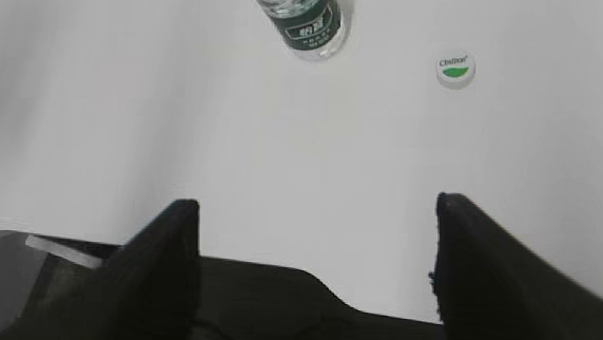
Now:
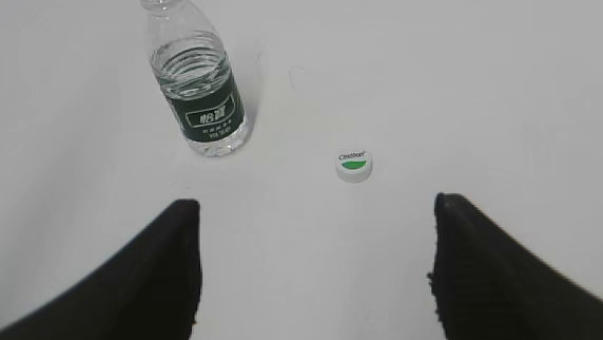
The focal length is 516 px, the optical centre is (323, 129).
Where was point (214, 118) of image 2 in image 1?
[313, 31]
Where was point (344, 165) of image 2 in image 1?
[445, 72]
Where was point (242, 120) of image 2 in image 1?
[340, 25]
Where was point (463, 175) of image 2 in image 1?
[572, 81]
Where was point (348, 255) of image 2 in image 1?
[447, 164]
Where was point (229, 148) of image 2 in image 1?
[329, 52]
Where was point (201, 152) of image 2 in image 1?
[303, 57]
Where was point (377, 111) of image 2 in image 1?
[482, 4]
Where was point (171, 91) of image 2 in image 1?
[270, 10]
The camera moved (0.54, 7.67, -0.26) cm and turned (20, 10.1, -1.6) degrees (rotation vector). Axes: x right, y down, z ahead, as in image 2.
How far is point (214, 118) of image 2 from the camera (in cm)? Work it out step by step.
In image 1: (313, 31)
Lens distortion: small
Without the rotation = (313, 31) rotated by (-20, -10.1, 1.6) degrees = (220, 212)
Parallax in y = 212 − 118 = 94 px
Pixels from centre = 212 − 129 = 83 px
Depth = (focal length × move down − pixels from centre × move ahead) ÷ parallax = (516 × 7.67 − 83 × (-0.26)) ÷ 94 = (3957.72 − (-21.58)) ÷ 94 = 3979.3 ÷ 94 = 42.3 cm
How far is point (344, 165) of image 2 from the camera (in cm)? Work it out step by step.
In image 1: (445, 72)
Lens distortion: small
Without the rotation = (445, 72) rotated by (-20, -10.1, 1.6) degrees = (352, 257)
Parallax in y = 257 − 165 = 92 px
Pixels from centre = 257 − 129 = 128 px
Depth = (focal length × move down − pixels from centre × move ahead) ÷ parallax = (516 × 7.67 − 128 × (-0.26)) ÷ 92 = (3957.72 − (-33.28)) ÷ 92 = 3991 ÷ 92 = 43.4 cm
